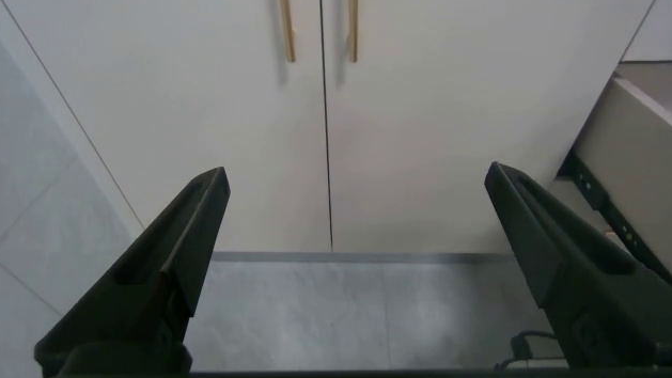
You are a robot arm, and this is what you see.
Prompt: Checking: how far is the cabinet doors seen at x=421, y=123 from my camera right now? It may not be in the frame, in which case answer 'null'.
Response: 521 millimeters

